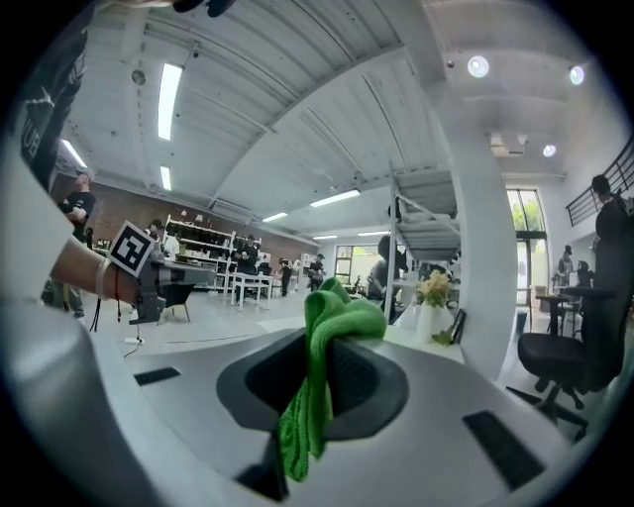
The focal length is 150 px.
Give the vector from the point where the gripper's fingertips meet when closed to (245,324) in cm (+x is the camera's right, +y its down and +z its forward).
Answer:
(-125.5, 112.0, 212.1)

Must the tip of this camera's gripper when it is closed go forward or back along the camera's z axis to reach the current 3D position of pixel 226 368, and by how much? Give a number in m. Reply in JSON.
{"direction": "back", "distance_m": 0.056}

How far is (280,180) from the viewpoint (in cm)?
301.0

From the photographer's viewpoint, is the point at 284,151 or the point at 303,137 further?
the point at 284,151

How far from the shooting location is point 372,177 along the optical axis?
8.551 feet

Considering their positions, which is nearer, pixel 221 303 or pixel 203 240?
pixel 221 303

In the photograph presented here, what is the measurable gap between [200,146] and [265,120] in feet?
4.668

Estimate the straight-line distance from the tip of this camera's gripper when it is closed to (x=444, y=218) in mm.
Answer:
1119

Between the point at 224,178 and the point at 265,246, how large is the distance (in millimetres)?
2440

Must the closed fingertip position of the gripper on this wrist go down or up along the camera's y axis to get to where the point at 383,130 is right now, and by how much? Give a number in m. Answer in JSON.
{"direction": "up", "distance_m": 1.733}

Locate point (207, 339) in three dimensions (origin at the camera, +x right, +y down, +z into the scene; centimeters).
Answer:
(-142.6, 107.0, 147.5)

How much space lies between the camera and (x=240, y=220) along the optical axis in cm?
451.2

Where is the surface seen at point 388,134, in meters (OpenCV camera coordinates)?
(0.944, -1.663, 1.614)

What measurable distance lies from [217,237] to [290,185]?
2.754 m

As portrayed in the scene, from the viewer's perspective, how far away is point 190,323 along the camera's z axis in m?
1.717

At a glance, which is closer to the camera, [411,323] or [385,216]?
[411,323]

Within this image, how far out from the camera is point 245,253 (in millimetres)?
3513

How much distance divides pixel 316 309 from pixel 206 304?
3.723m

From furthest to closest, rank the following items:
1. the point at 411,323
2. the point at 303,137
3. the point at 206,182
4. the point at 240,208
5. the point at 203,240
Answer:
the point at 240,208
the point at 203,240
the point at 206,182
the point at 303,137
the point at 411,323

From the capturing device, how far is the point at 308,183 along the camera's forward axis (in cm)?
305.4

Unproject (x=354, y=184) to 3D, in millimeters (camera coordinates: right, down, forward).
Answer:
(711, -1468, 2909)

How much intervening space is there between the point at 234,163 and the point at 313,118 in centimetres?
176.4

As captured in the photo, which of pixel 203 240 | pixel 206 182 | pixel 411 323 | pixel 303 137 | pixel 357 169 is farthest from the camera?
pixel 203 240

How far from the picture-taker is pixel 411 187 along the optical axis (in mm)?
1166

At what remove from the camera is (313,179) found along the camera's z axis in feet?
9.550

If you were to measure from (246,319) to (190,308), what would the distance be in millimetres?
1148

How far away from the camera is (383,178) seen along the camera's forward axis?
251.7 cm
